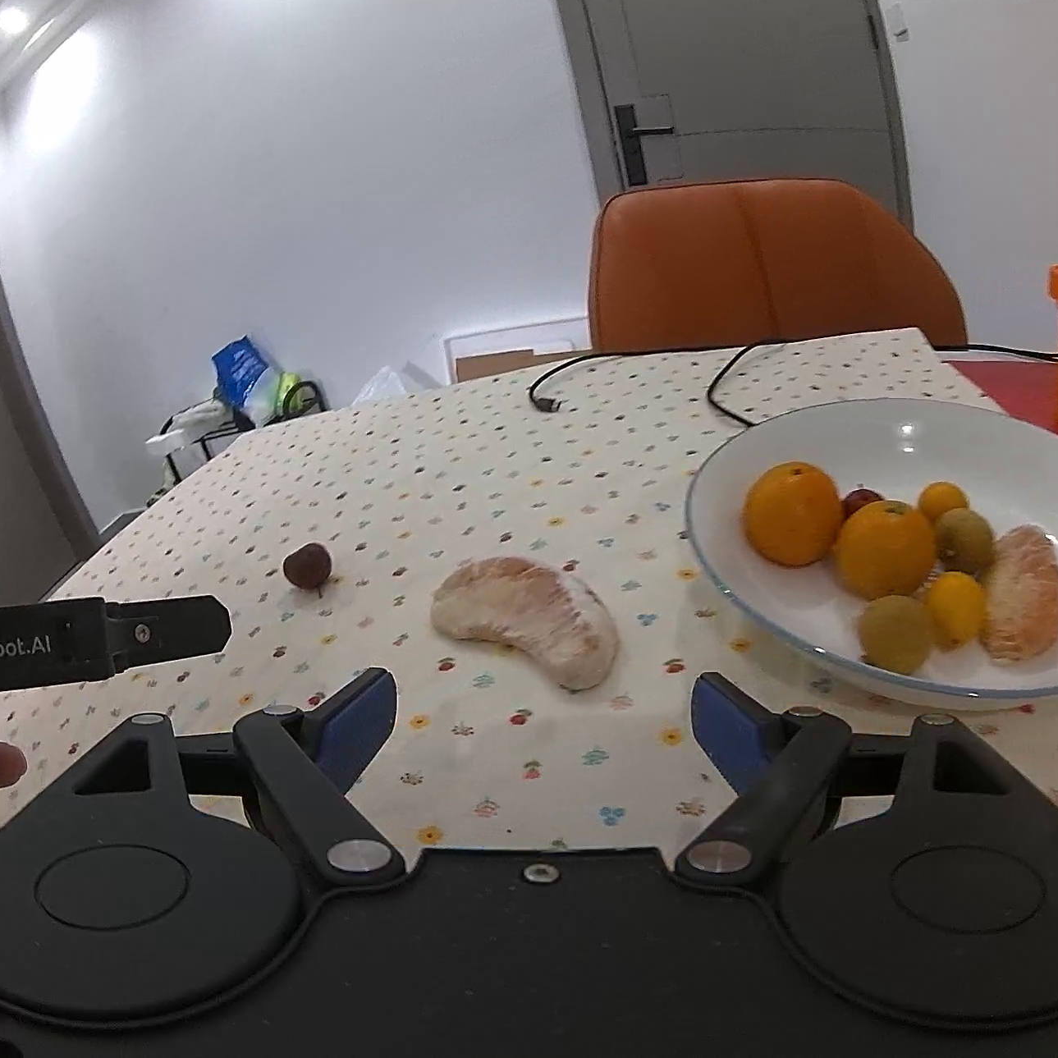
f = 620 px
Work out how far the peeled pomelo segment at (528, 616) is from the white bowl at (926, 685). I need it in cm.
approx. 14.3 cm

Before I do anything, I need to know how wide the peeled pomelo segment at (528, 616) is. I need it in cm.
approx. 3.6 cm

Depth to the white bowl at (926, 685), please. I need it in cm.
approx. 13.1 cm

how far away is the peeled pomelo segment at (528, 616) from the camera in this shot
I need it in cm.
approx. 22.9 cm

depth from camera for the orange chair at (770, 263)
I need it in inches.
approx. 24.6 in

